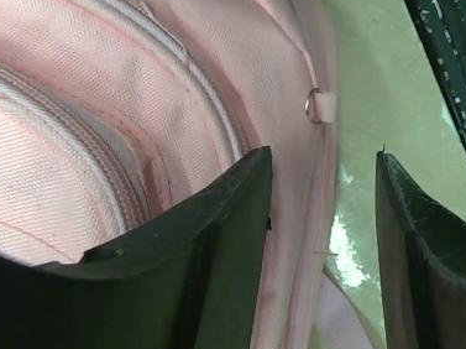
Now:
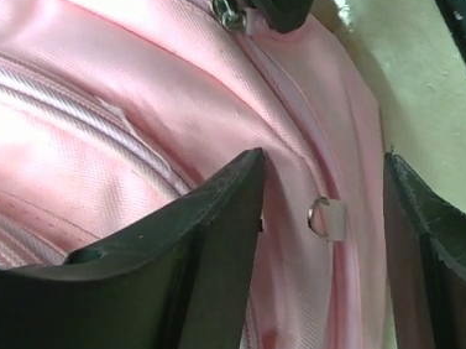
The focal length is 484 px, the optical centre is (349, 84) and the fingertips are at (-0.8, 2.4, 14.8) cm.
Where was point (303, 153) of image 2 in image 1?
[303, 47]
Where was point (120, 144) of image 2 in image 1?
[139, 25]
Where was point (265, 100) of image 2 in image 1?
[273, 1]
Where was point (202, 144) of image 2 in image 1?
[215, 32]
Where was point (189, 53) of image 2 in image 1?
out of view
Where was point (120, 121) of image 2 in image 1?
[139, 4]
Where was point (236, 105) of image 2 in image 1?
[247, 2]
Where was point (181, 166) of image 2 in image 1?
[195, 49]
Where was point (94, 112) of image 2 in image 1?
out of view
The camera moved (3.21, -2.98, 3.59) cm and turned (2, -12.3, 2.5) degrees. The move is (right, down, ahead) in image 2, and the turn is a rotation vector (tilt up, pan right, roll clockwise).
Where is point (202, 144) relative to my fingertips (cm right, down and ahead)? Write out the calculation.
In image 1: (215, 32)
Lens distortion: small
Without the rotation = (215, 32) rotated by (-2, 12.3, -2.5) degrees = (321, 54)
Shift in x = 321 - 202 = 119 px
Pixels from centre = 321 - 349 = -28 px
Depth = (focal length · move right - pixels from centre · move ahead) / shift = (484 · 3.21 - (-28) · 3.59) / 119 = (1553.64 - (-100.52)) / 119 = 1654.16 / 119 = 13.9 cm
Right of the camera = (x - centre x) · depth / focal length = (202 - 349) · 13.9 / 484 = -4.2 cm
Down from the camera = (y - centre y) · depth / focal length = (144 - 84) · 13.9 / 484 = 1.7 cm
From the fingertips = (right, down, depth) - fingertips = (-4.2, 1.7, 13.9) - (-0.8, 2.4, 14.8) = (-3.4, -0.7, -0.9) cm
Is that point where the fingertips would close? maybe
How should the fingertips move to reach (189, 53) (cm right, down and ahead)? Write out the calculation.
In image 1: out of view, so can't triangulate
Depth ≈ 15.2 cm
Right of the camera = (x - centre x) · depth / focal length = (189 - 349) · 15.2 / 484 = -5.0 cm
Down from the camera = (y - centre y) · depth / focal length = (53 - 84) · 15.2 / 484 = -1.0 cm
From the fingertips = (right, down, depth) - fingertips = (-5.0, -1.0, 15.2) - (-0.8, 2.4, 14.8) = (-4.2, -3.4, 0.4) cm
Is that point where the fingertips would close? no
